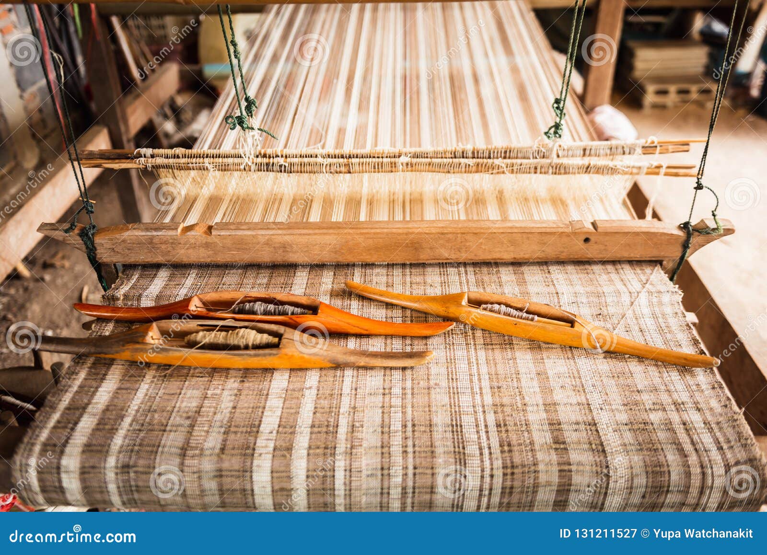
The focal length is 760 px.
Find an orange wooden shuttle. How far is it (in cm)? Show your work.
Pixel: (267, 313)
Edge pixels: (76, 304), (451, 325)
Apparent size = sqrt((451 - 76)^2 + (325 - 304)^2) = 376 px
Real size: about 44.5 cm
Distance = focal length * real size / apparent size = 760 * 44.5 / 376 = 89.9 cm
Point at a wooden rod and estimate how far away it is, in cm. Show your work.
Pixel: (392, 241)
Edge pixels: (48, 236), (730, 231)
Apparent size = sqrt((730 - 48)^2 + (236 - 231)^2) = 682 px
Real size: about 87.3 cm
Distance = focal length * real size / apparent size = 760 * 87.3 / 682 = 97.3 cm
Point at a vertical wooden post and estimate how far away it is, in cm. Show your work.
Pixel: (113, 114)
Edge pixels: (89, 19), (140, 220)
Apparent size = sqrt((140 - 89)^2 + (220 - 19)^2) = 207 px
Real size: about 45.0 cm
Distance = focal length * real size / apparent size = 760 * 45.0 / 207 = 165.2 cm
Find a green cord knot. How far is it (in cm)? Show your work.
Pixel: (558, 122)
Edge pixels: (553, 139), (561, 97)
Apparent size = sqrt((561 - 553)^2 + (139 - 97)^2) = 43 px
Real size: about 5.7 cm
Distance = focal length * real size / apparent size = 760 * 5.7 / 43 = 100.7 cm
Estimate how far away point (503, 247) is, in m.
0.98
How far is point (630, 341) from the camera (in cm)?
88.7
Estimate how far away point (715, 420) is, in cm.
82.6
